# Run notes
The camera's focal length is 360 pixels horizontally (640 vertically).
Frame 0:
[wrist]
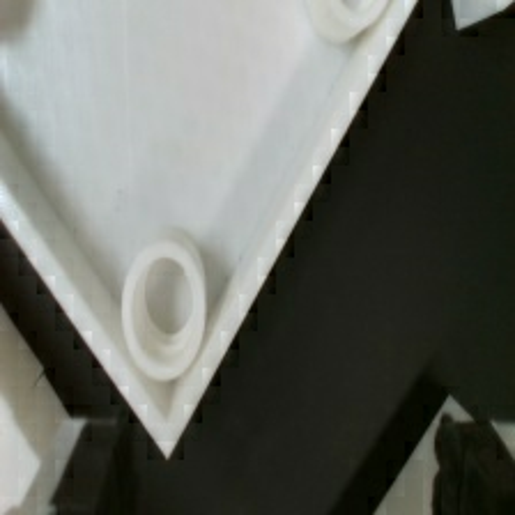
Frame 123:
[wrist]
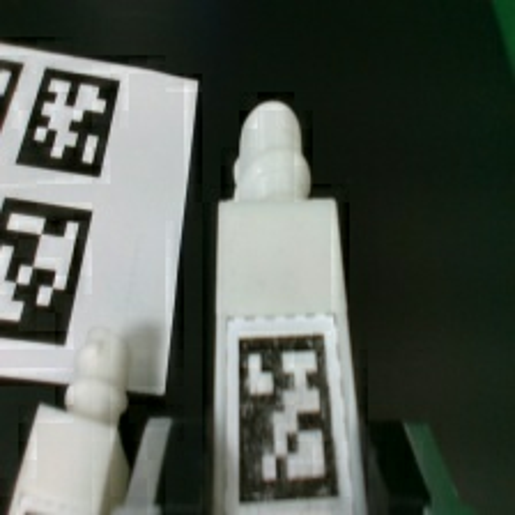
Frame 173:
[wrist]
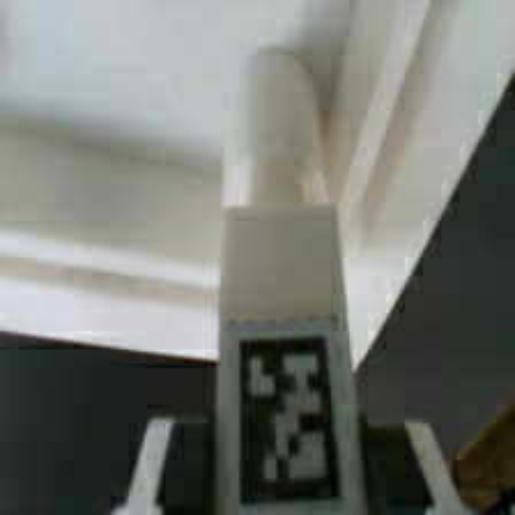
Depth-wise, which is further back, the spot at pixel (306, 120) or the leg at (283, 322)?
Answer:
The spot at pixel (306, 120).
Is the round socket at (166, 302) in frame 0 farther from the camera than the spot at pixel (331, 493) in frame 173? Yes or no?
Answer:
Yes.
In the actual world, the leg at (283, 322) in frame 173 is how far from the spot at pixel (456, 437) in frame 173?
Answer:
24.9 centimetres.
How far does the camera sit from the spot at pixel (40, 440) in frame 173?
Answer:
24.8 centimetres.
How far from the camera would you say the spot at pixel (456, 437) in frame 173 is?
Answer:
27.0 centimetres.
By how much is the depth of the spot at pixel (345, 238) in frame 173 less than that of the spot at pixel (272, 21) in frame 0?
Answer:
4.9 centimetres.
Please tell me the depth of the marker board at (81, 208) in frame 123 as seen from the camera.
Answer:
20.7 centimetres.
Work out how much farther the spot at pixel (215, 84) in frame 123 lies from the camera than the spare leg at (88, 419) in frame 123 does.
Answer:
10.9 centimetres.
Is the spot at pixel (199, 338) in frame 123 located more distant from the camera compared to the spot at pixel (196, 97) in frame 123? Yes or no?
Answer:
No.
